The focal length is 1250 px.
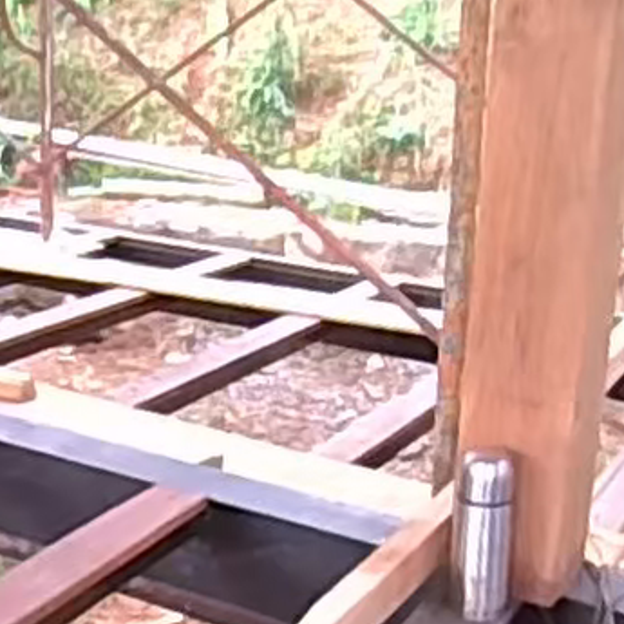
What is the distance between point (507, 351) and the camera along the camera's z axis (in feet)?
5.074

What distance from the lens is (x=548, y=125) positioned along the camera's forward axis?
1.459m

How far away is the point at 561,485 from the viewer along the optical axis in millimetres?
1546

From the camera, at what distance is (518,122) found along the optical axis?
1488 mm

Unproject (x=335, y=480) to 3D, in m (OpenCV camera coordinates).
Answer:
(0.040, 0.289, 2.144)

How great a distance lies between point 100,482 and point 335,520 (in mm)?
415

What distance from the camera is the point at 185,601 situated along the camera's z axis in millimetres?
1932

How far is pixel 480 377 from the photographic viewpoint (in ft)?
5.205

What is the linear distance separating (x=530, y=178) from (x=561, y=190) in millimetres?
44

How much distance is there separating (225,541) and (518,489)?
54.5 centimetres

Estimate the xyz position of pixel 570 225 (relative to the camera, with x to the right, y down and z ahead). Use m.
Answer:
(0.297, -0.099, 1.465)

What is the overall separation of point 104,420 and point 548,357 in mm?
1141

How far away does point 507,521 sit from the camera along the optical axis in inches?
61.13

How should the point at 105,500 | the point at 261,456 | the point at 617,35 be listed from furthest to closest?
1. the point at 261,456
2. the point at 105,500
3. the point at 617,35

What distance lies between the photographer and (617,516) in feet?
7.934

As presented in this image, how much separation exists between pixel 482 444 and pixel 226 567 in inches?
20.82

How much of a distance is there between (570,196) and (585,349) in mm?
178

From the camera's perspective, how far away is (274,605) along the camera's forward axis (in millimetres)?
1910

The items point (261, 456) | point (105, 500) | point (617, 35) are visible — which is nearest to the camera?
point (617, 35)

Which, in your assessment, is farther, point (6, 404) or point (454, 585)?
point (6, 404)

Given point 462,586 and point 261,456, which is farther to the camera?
point 261,456

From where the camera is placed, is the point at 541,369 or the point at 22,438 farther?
the point at 22,438

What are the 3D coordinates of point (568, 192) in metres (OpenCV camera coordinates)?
(0.293, -0.136, 1.456)
